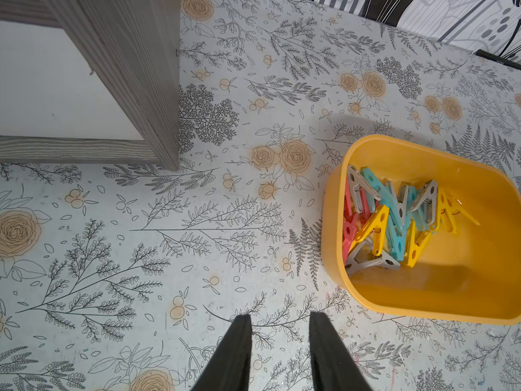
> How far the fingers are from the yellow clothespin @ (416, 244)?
25.2 centimetres away.
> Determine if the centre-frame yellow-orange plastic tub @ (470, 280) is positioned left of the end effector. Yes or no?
no
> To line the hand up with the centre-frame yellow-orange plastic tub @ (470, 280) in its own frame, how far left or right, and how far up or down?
The gripper should go 26.2 centimetres to the right and 13.9 centimetres down.
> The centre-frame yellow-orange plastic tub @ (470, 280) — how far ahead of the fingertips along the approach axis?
About 15.3 centimetres along the axis.
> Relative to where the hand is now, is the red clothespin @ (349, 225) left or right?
Right, that's it.
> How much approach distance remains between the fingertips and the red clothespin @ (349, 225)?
I'd say 14.6 centimetres.
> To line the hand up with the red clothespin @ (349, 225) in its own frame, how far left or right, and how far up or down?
The alignment correction needed for the red clothespin @ (349, 225) in the tool frame is 8.3 centimetres to the right and 5.2 centimetres down.
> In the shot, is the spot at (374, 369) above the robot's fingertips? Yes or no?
No.
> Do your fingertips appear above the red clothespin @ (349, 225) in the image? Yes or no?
No.
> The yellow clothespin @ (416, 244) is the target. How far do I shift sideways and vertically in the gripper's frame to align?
Aligning the claw with the yellow clothespin @ (416, 244) in the end effector's frame takes 17.6 centimetres to the right and 8.7 centimetres down.
